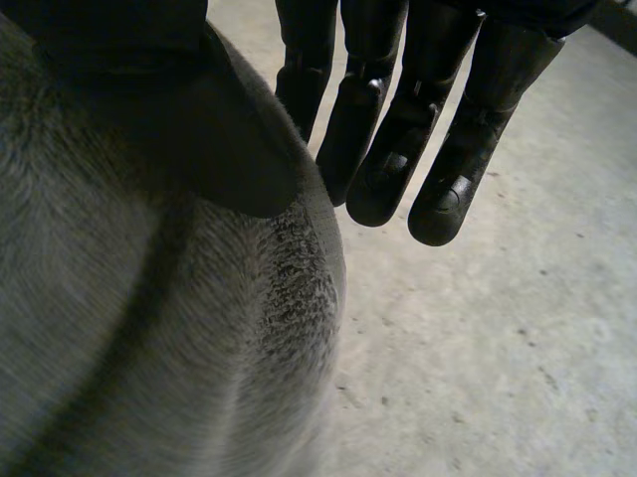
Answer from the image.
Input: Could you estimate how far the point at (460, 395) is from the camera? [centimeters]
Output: 54 centimeters
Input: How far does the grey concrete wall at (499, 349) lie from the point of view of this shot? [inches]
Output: 23 inches
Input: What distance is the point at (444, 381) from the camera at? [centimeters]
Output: 55 centimeters
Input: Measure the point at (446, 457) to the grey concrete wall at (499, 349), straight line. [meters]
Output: 0.18 meters
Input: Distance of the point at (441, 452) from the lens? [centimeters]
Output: 50 centimeters
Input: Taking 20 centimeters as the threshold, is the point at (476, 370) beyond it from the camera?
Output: yes
